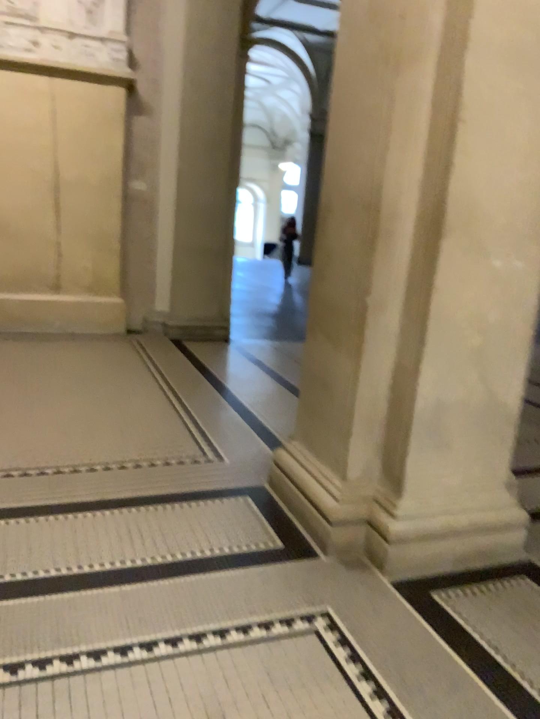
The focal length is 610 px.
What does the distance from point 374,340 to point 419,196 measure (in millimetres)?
592

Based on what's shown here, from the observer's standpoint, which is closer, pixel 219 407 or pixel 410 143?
pixel 410 143

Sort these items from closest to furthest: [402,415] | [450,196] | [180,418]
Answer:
[450,196], [402,415], [180,418]

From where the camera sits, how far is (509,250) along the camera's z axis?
7.94 ft

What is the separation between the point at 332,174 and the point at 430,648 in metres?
1.98

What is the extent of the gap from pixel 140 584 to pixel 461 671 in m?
1.15

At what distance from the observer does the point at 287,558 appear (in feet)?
8.26

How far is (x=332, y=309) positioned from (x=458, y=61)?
1.08m

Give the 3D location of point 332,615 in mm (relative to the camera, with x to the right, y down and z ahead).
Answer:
(217, 923, 2170)

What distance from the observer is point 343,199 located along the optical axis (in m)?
2.63

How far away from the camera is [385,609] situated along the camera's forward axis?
223 centimetres

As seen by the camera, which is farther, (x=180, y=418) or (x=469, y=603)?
(x=180, y=418)

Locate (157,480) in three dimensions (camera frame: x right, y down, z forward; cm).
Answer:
(-59, 64, 314)

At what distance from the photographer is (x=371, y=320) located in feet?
8.09

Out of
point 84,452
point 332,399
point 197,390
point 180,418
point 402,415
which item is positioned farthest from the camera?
point 197,390

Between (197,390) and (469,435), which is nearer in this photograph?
(469,435)

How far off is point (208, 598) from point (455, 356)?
4.36ft

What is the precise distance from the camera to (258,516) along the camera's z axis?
2.85m

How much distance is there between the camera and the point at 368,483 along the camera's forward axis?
8.70ft

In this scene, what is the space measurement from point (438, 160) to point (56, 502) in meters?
2.24

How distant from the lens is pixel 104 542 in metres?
2.52

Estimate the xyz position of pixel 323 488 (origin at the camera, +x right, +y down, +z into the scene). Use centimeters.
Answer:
(23, 58, 267)

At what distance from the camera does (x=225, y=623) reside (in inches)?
81.7
